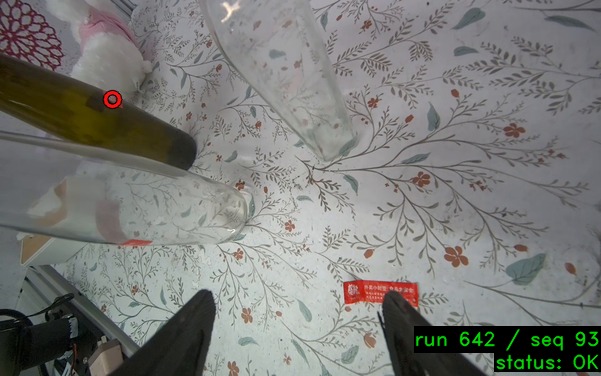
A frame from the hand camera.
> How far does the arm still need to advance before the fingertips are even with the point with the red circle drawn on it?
Approx. 228 millimetres.
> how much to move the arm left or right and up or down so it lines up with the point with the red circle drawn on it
Left: 246 millimetres, then up: 57 millimetres.
